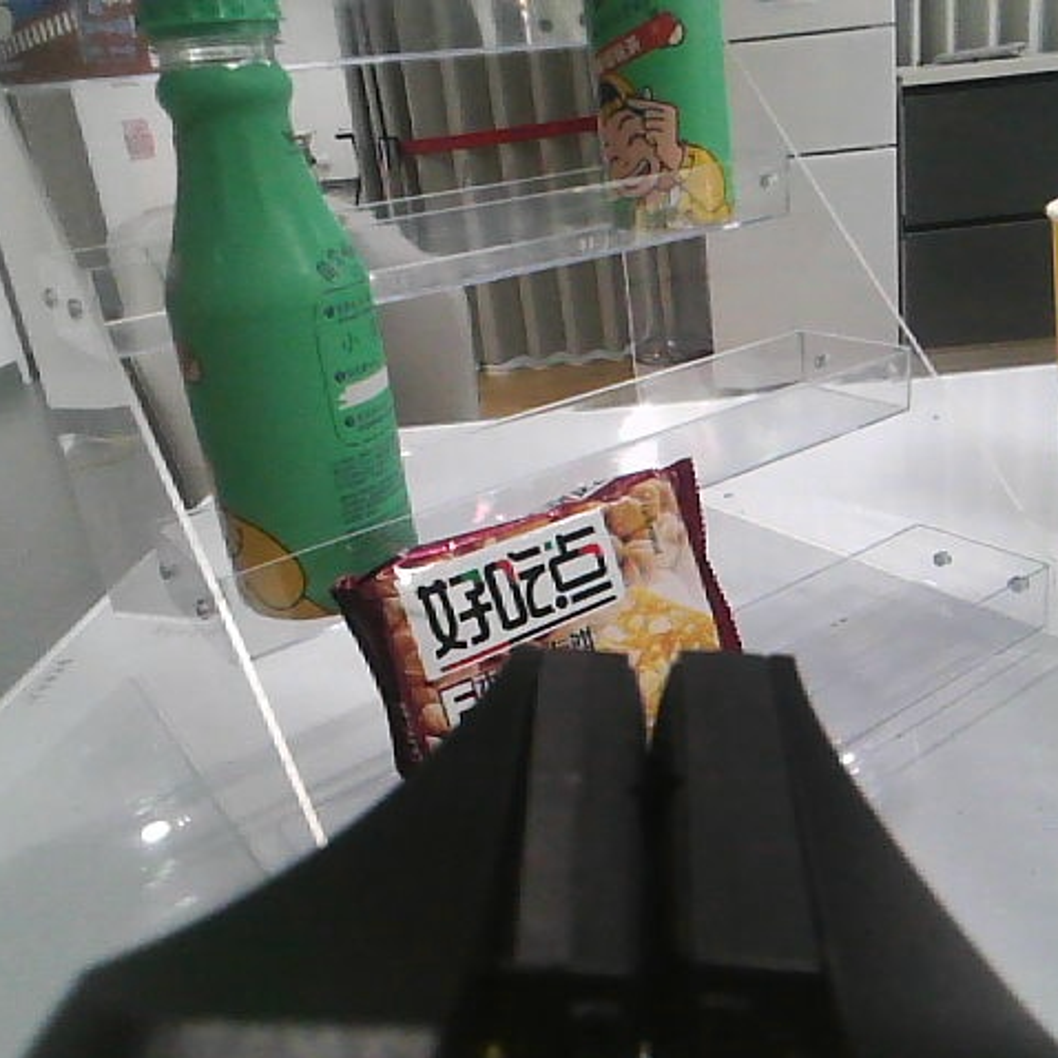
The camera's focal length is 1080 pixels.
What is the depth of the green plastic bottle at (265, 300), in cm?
33.6
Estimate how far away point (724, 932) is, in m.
0.071
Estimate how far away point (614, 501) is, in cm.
39.5
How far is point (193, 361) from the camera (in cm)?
35.4
